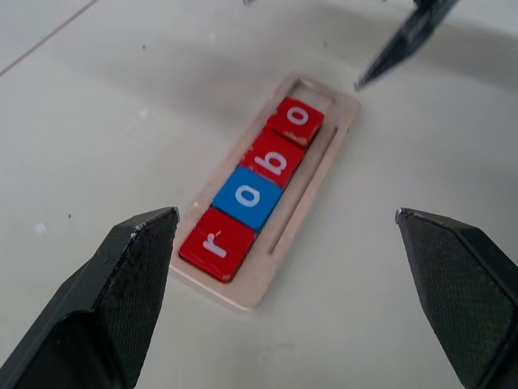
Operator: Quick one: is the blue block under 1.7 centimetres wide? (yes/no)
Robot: no
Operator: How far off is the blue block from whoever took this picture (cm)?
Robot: approximately 18.2 centimetres
